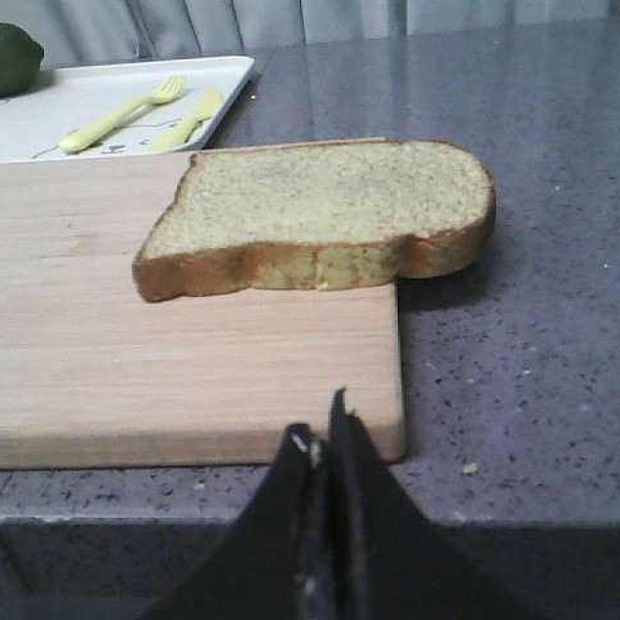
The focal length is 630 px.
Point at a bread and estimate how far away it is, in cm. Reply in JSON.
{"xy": [331, 213], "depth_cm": 26.6}
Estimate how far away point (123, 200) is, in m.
0.339
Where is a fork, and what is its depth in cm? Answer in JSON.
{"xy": [78, 141], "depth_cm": 45.5}
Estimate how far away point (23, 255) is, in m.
0.295
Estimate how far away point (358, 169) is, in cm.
30.2
